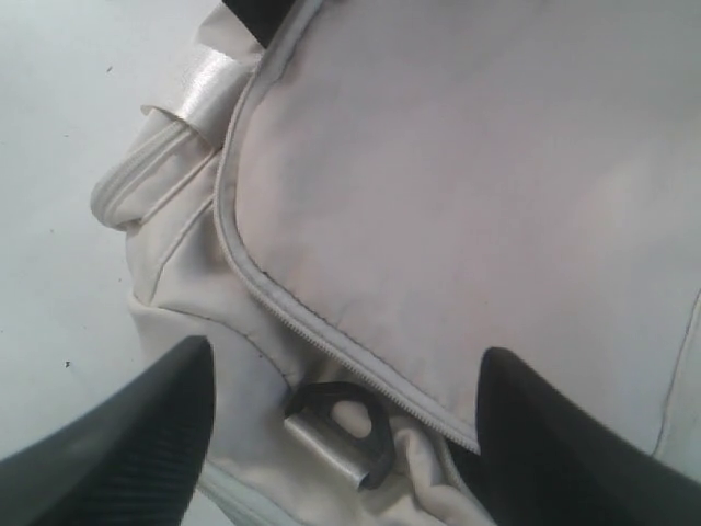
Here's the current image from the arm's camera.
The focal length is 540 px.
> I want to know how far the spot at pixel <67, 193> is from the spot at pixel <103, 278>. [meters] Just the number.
0.066
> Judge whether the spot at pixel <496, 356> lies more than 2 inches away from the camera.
Yes.
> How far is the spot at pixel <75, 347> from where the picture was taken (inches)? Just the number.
13.9
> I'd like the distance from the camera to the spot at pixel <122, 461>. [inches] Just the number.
2.9
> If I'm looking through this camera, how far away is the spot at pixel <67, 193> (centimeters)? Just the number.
37.4
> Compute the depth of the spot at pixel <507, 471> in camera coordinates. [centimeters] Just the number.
10.1
